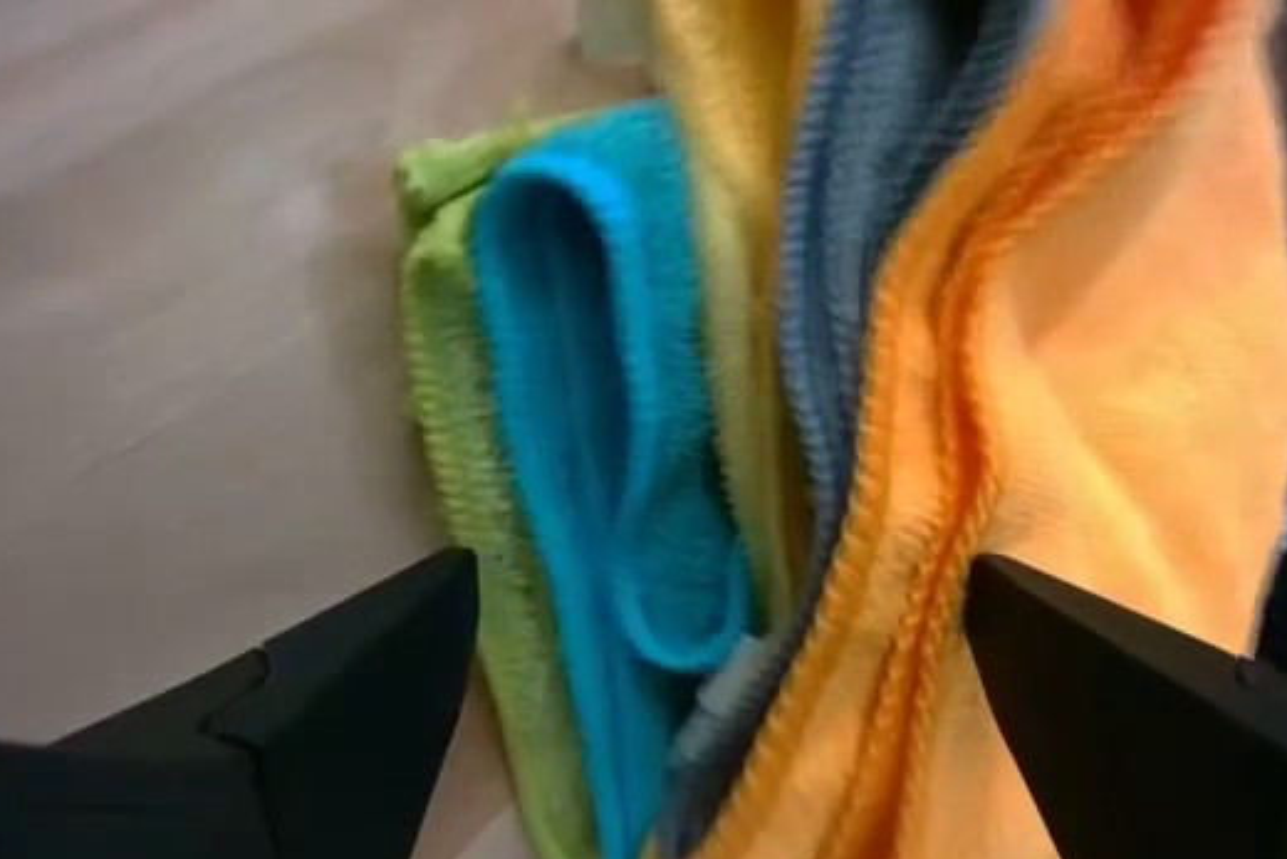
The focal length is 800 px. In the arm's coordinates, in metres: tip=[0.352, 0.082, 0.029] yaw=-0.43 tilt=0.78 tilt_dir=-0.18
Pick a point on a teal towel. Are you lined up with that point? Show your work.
Teal towel: pixel (587, 271)
Where the gripper would land if lowered straight down: (740, 592)
Gap right in the image ≈ -0.007 m
Gap up in the image ≈ 0.043 m
Image right, in the arm's axes = (cos(yaw), sin(yaw)) = (cos(-0.43), sin(-0.43)) = (0.909, -0.417)
Image up, in the arm's axes = (-sin(yaw), cos(yaw)) = (0.417, 0.909)
Move = gap right × image right + gap up × image up = -0.007 × (0.909, -0.417) + 0.043 × (0.417, 0.909) = (0.012, 0.042) m
Target = tip + move = (0.352, 0.082) + (0.012, 0.042) = (0.364, 0.124) m
Length of the move = √(0.012² + 0.042²) = 0.044 m
Lined up (within 0.02 m)? 0.044 ≥ 0.02, so no
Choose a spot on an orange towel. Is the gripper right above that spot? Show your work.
Orange towel: pixel (1087, 387)
Where the gripper would land if lowered straight down: (740, 592)
Gap right in the image ≈ 0.066 m
Gap up in the image ≈ 0.025 m
Image right, in the arm's axes = (cos(yaw), sin(yaw)) = (cos(-0.43), sin(-0.43)) = (0.909, -0.417)
Image up, in the arm's axes = (-sin(yaw), cos(yaw)) = (0.417, 0.909)
Move = gap right × image right + gap up × image up = 0.066 × (0.909, -0.417) + 0.025 × (0.417, 0.909) = (0.070, -0.005) m
Target = tip + move = (0.352, 0.082) + (0.070, -0.005) = (0.422, 0.077) m
Length of the move = √(0.070² + (-0.005)²) = 0.070 m
Lined up (within 0.02 m)? 0.070 ≥ 0.02, so no
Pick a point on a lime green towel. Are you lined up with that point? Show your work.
Lime green towel: pixel (444, 169)
Where the gripper would land if lowered straight down: (740, 592)
Gap right in the image ≈ -0.022 m
Gap up in the image ≈ 0.057 m
Image right, in the arm's axes = (cos(yaw), sin(yaw)) = (cos(-0.43), sin(-0.43)) = (0.909, -0.417)
Image up, in the arm's axes = (-sin(yaw), cos(yaw)) = (0.417, 0.909)
Move = gap right × image right + gap up × image up = -0.022 × (0.909, -0.417) + 0.057 × (0.417, 0.909) = (0.004, 0.061) m
Target = tip + move = (0.352, 0.082) + (0.004, 0.061) = (0.356, 0.143) m
Length of the move = √(0.004² + 0.061²) = 0.061 m
Lined up (within 0.02 m)? 0.061 ≥ 0.02, so no
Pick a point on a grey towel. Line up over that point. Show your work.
Grey towel: pixel (916, 63)
Where the gripper would land if lowered straight down: (740, 592)
Gap right in the image ≈ 0.025 m
Gap up in the image ≈ 0.071 m
Image right, in the arm's axes = (cos(yaw), sin(yaw)) = (cos(-0.43), sin(-0.43)) = (0.909, -0.417)
Image up, in the arm's axes = (-sin(yaw), cos(yaw)) = (0.417, 0.909)
Move = gap right × image right + gap up × image up = 0.025 × (0.909, -0.417) + 0.071 × (0.417, 0.909) = (0.052, 0.054) m
Target = tip + move = (0.352, 0.082) + (0.052, 0.054) = (0.404, 0.136) m
Length of the move = √(0.052² + 0.054²) = 0.075 m
Lined up to begin with (within 0.02 m)? 0.075 ≥ 0.02, so no
